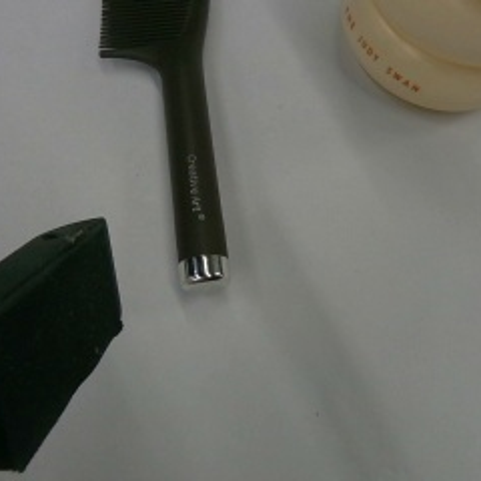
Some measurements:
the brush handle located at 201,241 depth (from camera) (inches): 6
